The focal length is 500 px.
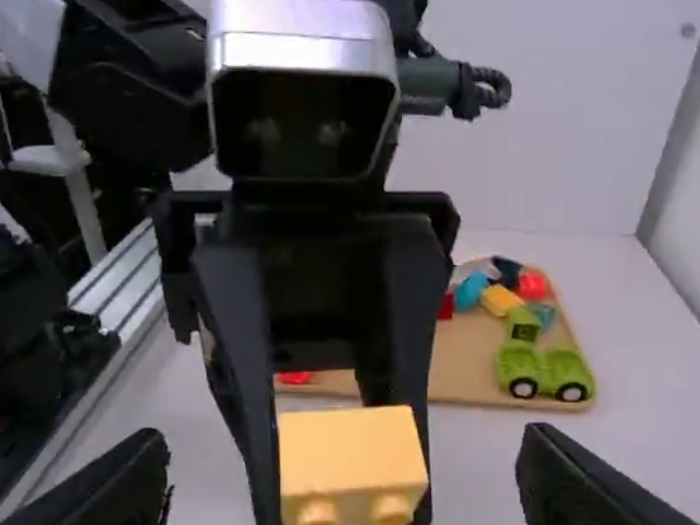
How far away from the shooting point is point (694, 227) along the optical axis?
70.0cm

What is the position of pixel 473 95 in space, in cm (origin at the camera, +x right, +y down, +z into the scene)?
(3.4, -4.6, 13.8)

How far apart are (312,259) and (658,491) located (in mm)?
436

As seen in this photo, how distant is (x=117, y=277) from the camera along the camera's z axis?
2.121 feet

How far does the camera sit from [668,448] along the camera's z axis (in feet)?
1.53

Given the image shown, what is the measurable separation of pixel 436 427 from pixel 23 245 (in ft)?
1.30

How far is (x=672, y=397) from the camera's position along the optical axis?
51.9cm

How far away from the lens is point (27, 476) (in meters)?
0.40

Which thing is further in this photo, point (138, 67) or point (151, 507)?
point (138, 67)

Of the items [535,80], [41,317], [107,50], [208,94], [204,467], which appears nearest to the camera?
[208,94]

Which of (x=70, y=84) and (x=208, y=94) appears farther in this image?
(x=70, y=84)

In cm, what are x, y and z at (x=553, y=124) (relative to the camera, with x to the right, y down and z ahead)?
(30.2, -20.4, 74.4)

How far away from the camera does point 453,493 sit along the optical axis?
42.4cm

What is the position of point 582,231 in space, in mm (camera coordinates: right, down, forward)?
(385, -51, 826)

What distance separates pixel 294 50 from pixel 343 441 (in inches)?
3.44

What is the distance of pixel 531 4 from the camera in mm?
666

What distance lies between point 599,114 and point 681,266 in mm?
252

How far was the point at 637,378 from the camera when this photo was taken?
0.54 metres

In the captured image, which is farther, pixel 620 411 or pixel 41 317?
pixel 620 411

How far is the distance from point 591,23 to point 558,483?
750 mm

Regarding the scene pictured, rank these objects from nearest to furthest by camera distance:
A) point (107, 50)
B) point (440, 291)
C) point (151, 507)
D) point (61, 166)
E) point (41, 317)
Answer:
point (151, 507) → point (440, 291) → point (107, 50) → point (41, 317) → point (61, 166)

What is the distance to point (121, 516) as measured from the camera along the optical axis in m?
0.07

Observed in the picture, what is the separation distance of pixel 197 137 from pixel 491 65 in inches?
23.70
